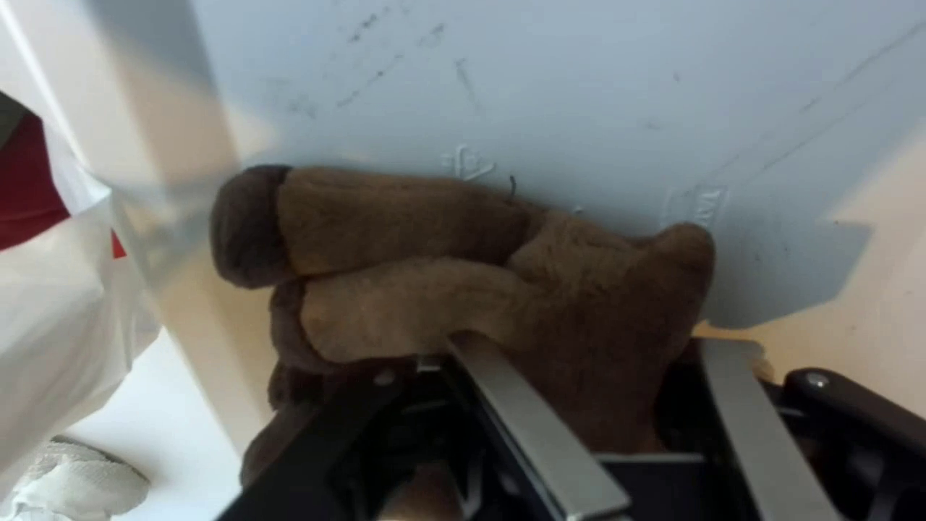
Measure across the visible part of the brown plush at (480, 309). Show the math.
Real span ≈ 10.3 cm
Edges: (272, 297), (693, 323)
Apparent span = √((693 − 272)² + (323 − 297)²) = 422 px
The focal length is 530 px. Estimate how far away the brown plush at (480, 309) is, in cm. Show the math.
Depth = focal length × real span / apparent span = 530 × 10.3 / 422 = 12.9 cm
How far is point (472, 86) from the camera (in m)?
0.13
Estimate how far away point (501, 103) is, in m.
0.13
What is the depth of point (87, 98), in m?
0.14
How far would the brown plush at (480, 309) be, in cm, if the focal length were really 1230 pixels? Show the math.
Depth = focal length × real span / apparent span = 1230 × 10.3 / 422 = 30.0 cm
